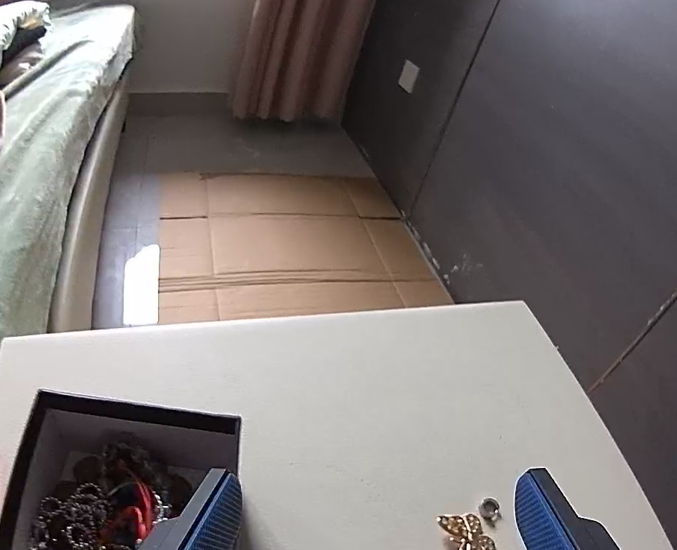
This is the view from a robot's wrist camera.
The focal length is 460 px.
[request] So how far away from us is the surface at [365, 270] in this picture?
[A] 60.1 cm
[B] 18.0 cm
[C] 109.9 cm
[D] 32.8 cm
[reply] [C]
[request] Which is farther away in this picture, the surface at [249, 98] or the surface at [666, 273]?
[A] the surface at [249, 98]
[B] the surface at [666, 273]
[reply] [A]
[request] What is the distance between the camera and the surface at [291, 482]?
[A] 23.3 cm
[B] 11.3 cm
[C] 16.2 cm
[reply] [A]
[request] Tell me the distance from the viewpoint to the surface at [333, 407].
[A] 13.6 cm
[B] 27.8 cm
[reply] [B]
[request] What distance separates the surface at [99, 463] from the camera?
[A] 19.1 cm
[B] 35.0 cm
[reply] [A]
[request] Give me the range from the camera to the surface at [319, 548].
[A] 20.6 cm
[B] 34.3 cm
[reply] [A]
